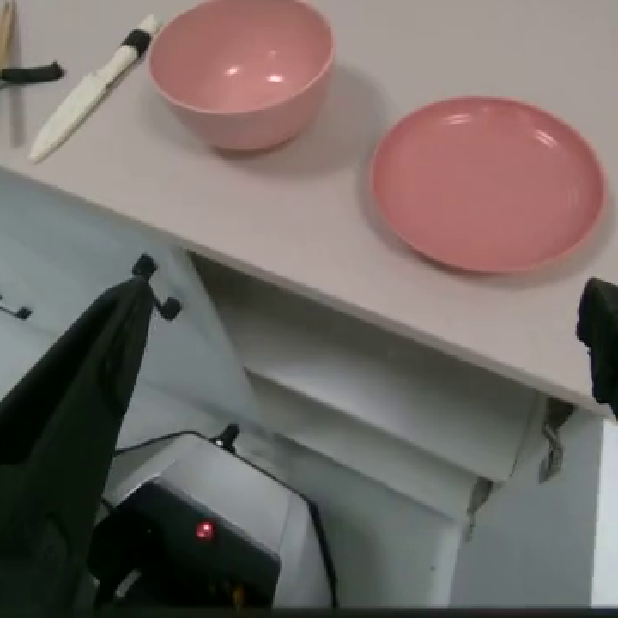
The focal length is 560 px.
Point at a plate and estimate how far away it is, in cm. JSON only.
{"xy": [488, 181], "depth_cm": 42.3}
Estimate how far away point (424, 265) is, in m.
0.392
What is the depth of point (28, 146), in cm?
49.0
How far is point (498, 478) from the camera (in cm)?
66.7
